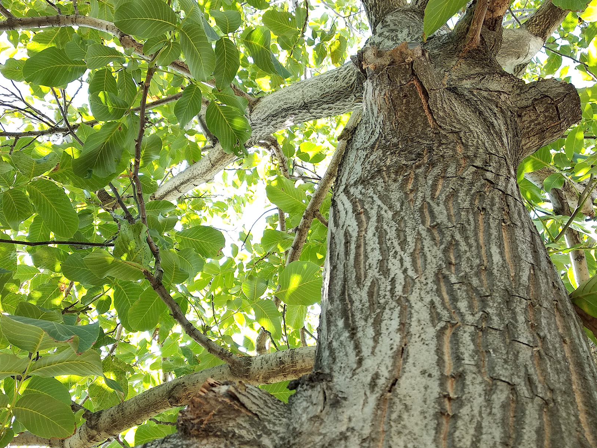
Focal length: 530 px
Give me the direct distance from the knot on trunk near (232, 412) to the green leaf near (52, 331). Measure in m.
About 0.246m

What's the z-distance of the green leaf near (52, 331) from the camera, in m?
About 0.655m

